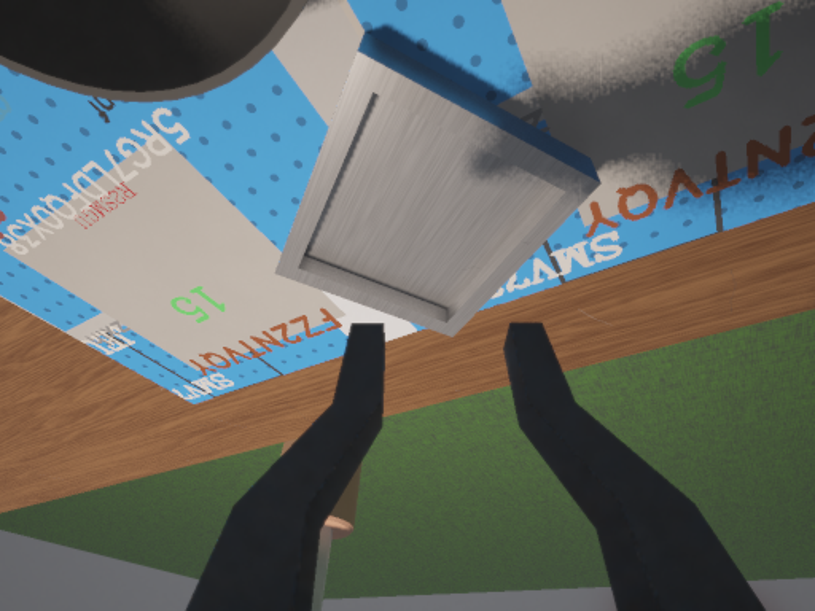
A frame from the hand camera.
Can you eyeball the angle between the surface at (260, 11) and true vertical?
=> ~17 degrees
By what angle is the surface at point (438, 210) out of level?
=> ~0 degrees
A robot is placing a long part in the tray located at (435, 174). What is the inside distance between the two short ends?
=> ~0.078 metres
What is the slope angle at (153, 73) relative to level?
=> ~86 degrees
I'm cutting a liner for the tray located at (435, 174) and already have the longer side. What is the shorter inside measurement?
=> ~0.069 metres
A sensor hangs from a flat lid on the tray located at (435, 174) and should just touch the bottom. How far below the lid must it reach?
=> ~0.008 metres
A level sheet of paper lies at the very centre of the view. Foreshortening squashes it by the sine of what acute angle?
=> ~42 degrees
